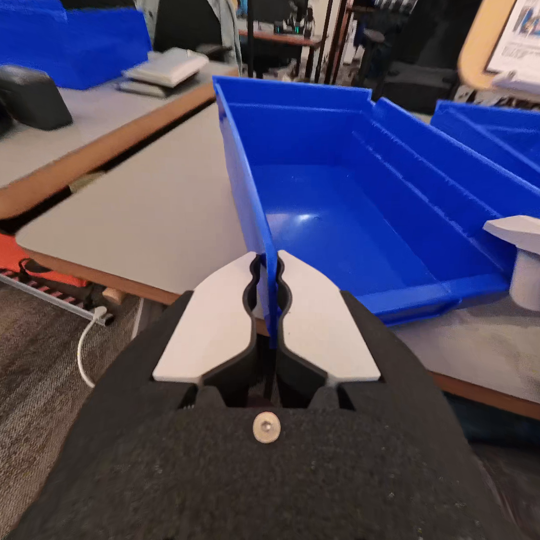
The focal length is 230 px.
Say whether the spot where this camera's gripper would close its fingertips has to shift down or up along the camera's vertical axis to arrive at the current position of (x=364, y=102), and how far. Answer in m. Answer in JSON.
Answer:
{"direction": "up", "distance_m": 0.217}

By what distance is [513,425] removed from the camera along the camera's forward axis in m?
0.244

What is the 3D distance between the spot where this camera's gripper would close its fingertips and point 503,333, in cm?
24.6

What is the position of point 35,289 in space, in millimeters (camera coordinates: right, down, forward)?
(-972, 80, 937)

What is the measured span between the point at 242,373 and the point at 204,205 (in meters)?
0.268

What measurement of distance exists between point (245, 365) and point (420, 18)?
68.33 inches

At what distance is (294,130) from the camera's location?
0.313 metres

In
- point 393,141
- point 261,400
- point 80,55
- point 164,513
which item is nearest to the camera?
point 164,513

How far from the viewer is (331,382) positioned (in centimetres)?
6.2

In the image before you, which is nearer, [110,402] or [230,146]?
[110,402]

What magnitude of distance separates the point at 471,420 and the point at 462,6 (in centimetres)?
171.3

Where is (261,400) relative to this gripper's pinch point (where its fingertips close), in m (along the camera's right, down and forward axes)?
(-0.007, 0.151, 0.101)

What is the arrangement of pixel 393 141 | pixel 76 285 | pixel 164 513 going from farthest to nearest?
pixel 76 285 → pixel 393 141 → pixel 164 513

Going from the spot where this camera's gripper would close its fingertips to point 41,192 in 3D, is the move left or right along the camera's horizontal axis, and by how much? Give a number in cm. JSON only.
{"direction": "left", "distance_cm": 27.9}

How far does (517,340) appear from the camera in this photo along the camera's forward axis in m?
0.213

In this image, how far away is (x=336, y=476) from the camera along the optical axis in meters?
0.042

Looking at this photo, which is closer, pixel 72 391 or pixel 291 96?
pixel 291 96

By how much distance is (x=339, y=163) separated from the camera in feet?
1.195

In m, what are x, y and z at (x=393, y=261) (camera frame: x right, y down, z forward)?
(0.134, -0.010, 0.245)

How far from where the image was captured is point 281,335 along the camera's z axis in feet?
0.241

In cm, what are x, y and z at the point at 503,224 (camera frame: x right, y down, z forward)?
(17.3, -3.3, 16.7)

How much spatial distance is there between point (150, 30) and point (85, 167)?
1522mm

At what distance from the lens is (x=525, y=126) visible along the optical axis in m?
0.366

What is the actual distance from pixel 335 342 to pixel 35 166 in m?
0.392

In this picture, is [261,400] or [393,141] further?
[393,141]

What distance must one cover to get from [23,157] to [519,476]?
62.7 centimetres

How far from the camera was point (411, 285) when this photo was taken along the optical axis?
0.226 m
